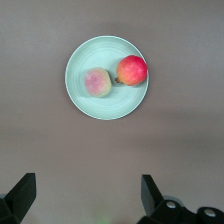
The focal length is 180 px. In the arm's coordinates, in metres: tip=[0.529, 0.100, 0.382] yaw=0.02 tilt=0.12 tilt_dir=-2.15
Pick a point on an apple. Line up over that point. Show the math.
Apple: at (132, 70)
Where the gripper would land: (105, 105)
Offset right in the image ≈ 0.068 m
Offset up in the image ≈ 0.099 m
Image right, in the arm's axes = (cos(yaw), sin(yaw)) = (cos(0.02), sin(0.02)) = (1.000, 0.020)
Image up, in the arm's axes = (-sin(yaw), cos(yaw)) = (-0.020, 1.000)
Move = offset right · image right + offset up · image up = 0.068 · (1.000, 0.020) + 0.099 · (-0.020, 1.000) = (0.066, 0.100) m
Target = tip + move = (0.529, 0.100) + (0.066, 0.100) = (0.595, 0.200) m
Distance to move = √(0.066² + 0.100²) = 0.120 m
Lined up before moving (within 0.02 m)? 0.120 ≥ 0.02, so no
